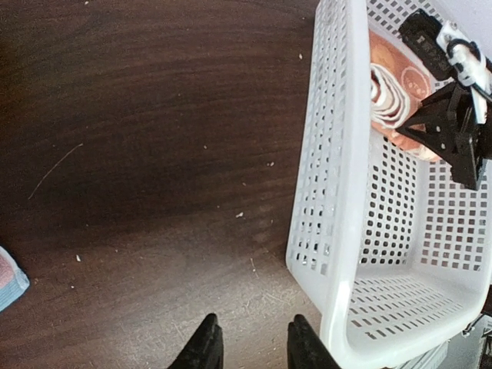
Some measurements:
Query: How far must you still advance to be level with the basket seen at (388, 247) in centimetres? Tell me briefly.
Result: It's 14.3cm.
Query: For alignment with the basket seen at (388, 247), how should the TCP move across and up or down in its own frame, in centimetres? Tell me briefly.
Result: You'd move 14.6cm to the right and 7.3cm down.
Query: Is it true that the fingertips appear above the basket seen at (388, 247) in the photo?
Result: No.
